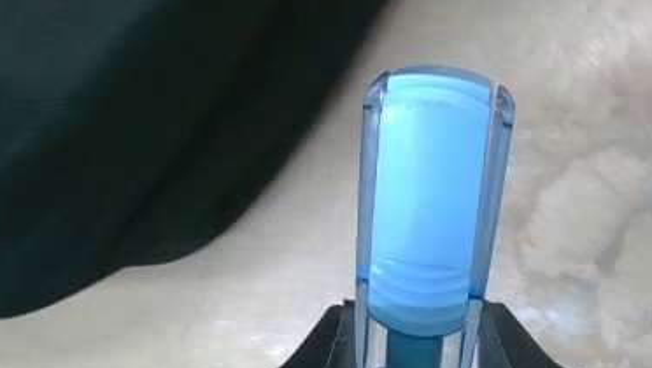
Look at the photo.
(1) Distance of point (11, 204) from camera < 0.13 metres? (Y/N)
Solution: N
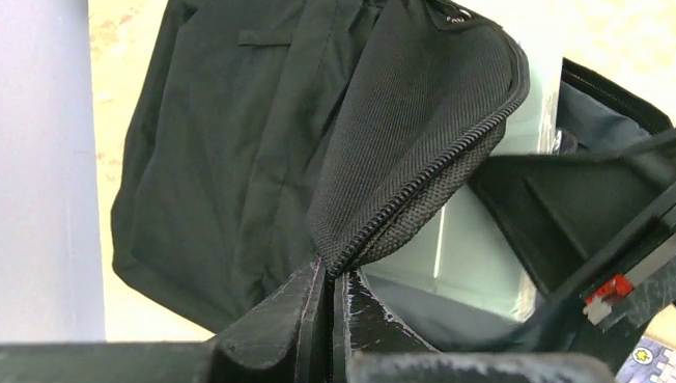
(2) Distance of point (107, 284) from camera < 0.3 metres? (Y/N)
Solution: N
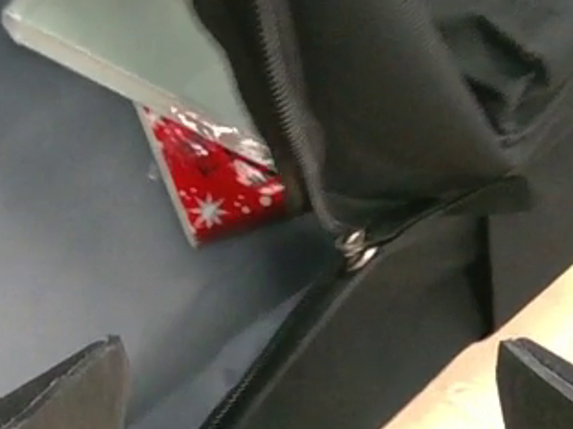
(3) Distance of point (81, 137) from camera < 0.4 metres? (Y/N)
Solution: Y
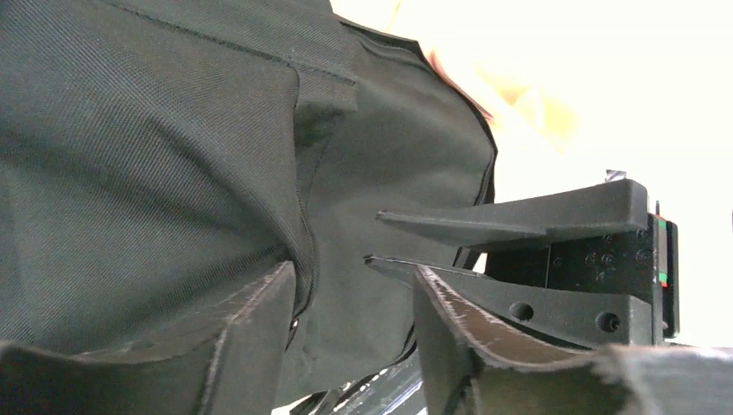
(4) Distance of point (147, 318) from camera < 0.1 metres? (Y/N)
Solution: N
